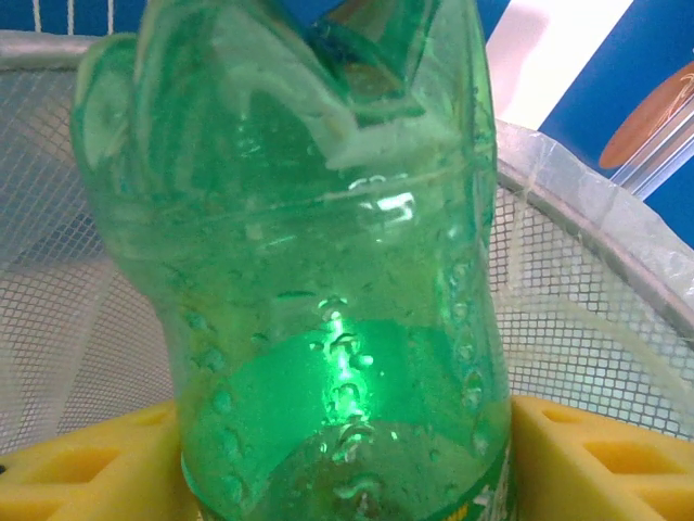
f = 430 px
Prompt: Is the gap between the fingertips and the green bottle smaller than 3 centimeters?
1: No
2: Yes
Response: 1

